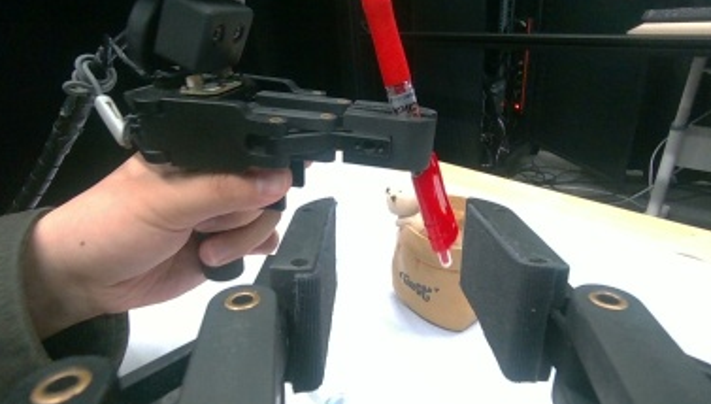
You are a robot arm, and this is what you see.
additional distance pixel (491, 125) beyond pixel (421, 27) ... 49 centimetres
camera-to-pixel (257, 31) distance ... 127 centimetres
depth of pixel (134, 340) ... 32 centimetres
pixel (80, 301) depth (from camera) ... 20 centimetres
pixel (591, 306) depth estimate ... 6 centimetres
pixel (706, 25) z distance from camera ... 105 centimetres
